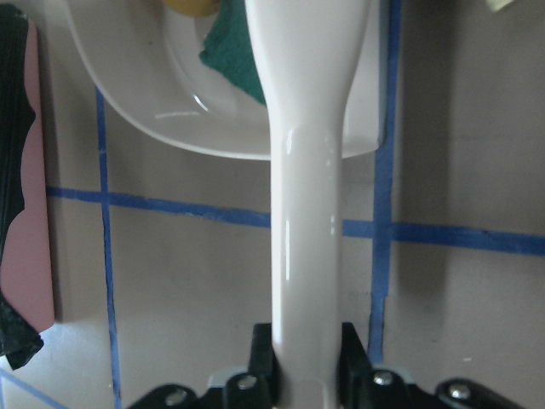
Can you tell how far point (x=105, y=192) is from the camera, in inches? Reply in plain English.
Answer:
Point (x=105, y=192) sits 13.3 inches from the camera.
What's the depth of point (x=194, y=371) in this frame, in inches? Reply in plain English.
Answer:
From the viewpoint of this photo, point (x=194, y=371) is 12.1 inches away.
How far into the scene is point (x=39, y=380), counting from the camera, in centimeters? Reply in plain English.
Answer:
Point (x=39, y=380) lies at roughly 44.0 centimeters from the camera.
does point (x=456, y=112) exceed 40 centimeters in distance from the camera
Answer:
Nope
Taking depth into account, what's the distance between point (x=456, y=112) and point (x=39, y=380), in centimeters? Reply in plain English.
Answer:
The estimated distance from point (x=39, y=380) to point (x=456, y=112) is 49.8 centimeters.
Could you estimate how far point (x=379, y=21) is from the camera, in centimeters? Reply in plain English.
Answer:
Point (x=379, y=21) is at a depth of 19.4 centimeters.
